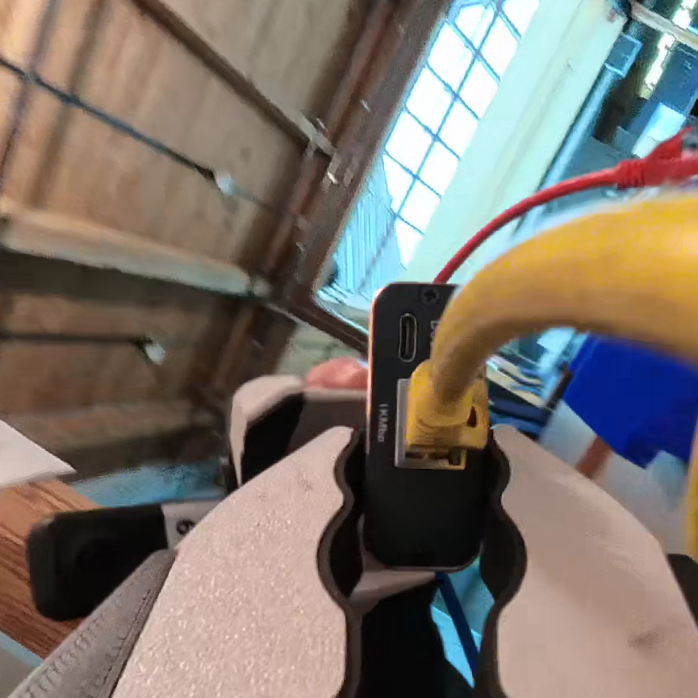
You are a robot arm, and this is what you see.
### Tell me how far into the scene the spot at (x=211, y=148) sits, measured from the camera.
approximately 4.82 m

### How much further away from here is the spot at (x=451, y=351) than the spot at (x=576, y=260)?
approximately 0.03 m

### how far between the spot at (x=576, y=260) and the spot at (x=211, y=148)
approximately 5.00 m

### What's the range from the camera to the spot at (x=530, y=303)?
approximately 0.06 m

